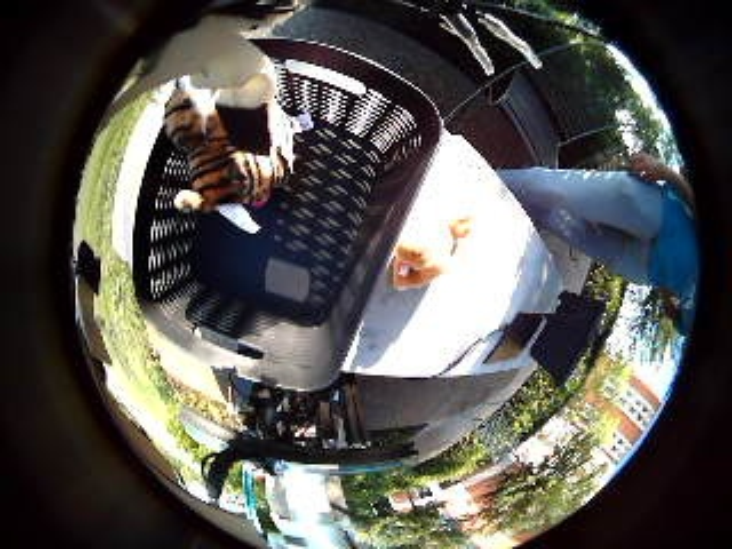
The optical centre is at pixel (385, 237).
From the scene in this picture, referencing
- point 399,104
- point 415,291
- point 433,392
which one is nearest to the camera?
point 399,104

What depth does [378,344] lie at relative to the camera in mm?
363

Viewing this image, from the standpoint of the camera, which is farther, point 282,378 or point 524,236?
point 524,236

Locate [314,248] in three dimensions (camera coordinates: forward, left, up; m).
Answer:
(0.263, 0.110, 0.006)

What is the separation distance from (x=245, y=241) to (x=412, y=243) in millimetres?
257

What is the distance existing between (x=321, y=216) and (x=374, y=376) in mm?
1247

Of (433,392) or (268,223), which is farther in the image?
(433,392)

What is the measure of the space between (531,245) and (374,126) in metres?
0.59

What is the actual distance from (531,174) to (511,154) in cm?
77.0

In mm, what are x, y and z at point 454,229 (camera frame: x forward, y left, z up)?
(245, -106, 33)

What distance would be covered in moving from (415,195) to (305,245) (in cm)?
19.1

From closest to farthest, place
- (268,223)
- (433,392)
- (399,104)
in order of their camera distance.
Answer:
(399,104), (268,223), (433,392)

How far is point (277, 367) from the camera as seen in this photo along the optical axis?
6.78 inches

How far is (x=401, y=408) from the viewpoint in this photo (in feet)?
4.21

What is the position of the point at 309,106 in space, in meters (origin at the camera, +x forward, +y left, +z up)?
(0.186, 0.105, 0.210)

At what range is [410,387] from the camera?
3.983ft

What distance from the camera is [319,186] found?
24.3 centimetres

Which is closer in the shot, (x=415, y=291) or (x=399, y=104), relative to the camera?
(x=399, y=104)

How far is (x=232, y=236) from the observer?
217mm

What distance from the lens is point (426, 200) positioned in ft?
1.02

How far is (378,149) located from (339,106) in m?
0.09

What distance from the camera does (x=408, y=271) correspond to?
0.28 metres

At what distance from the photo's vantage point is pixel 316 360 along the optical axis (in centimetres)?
20.6
